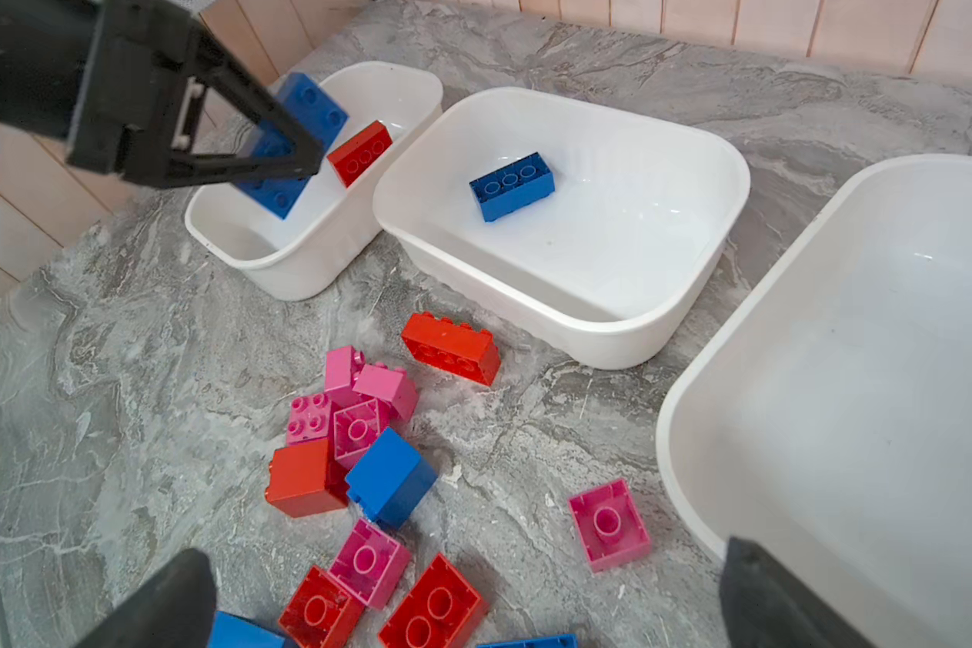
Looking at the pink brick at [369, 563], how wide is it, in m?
0.036 metres
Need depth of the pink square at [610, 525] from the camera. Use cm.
26.8 centimetres
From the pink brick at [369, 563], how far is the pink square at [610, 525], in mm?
134 millimetres
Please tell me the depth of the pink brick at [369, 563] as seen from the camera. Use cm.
28.9 centimetres
